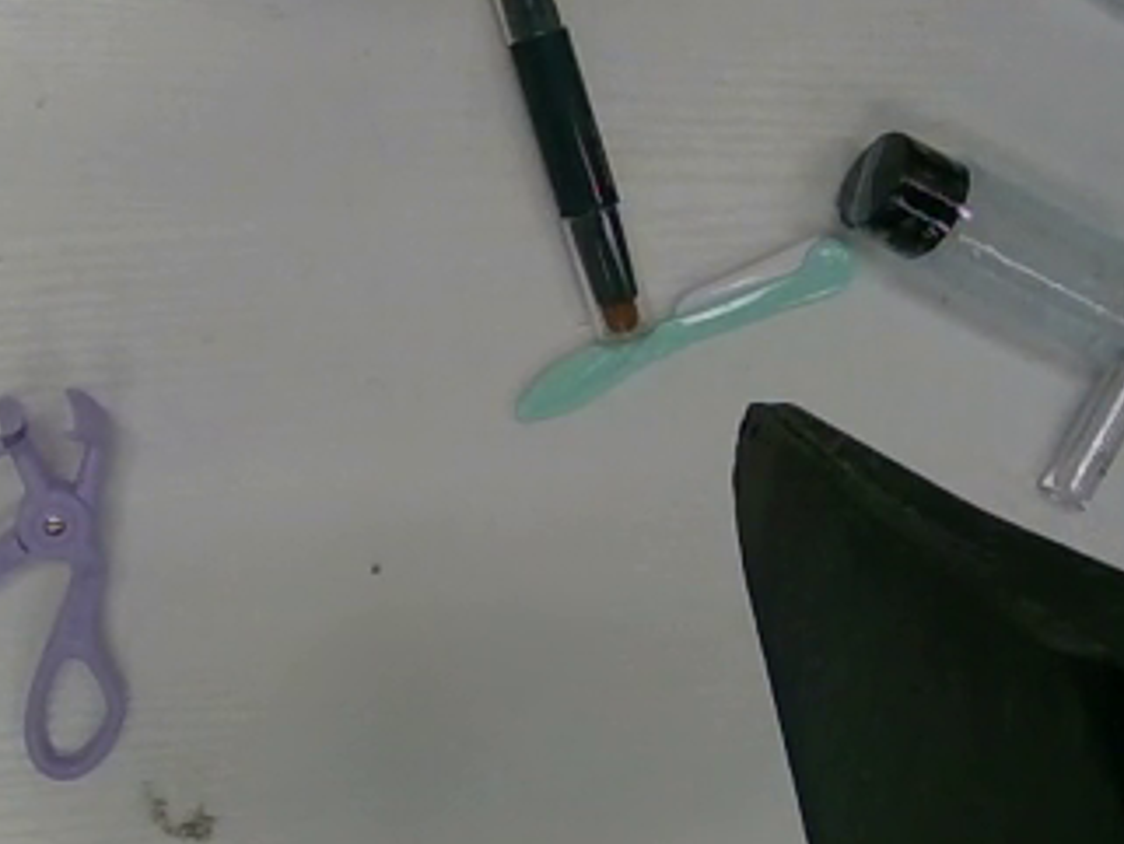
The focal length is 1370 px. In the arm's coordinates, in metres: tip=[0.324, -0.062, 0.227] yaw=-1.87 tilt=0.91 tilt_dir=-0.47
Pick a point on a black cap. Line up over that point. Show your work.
Black cap: pixel (905, 194)
Where the gripper would land: (174, 339)
Error right in the image ≈ 0.187 m
Error up in the image ≈ 0.038 m
Image right, in the arm's axes = (cos(yaw), sin(yaw)) = (cos(-1.87), sin(-1.87)) = (-0.295, -0.956)
Image up, in the arm's axes = (-sin(yaw), cos(yaw)) = (0.956, -0.295)
Move = error right × image right + error up × image up = 0.187 × (-0.295, -0.956) + 0.038 × (0.956, -0.295) = (-0.019, -0.190) m
Goal = tip + move = (0.324, -0.062) + (-0.019, -0.190) = (0.305, -0.252) m
Length of the move = √((-0.019)² + (-0.190)²) = 0.191 m
Lined up to begin with (within 0.02 m)? 0.191 ≥ 0.02, so no
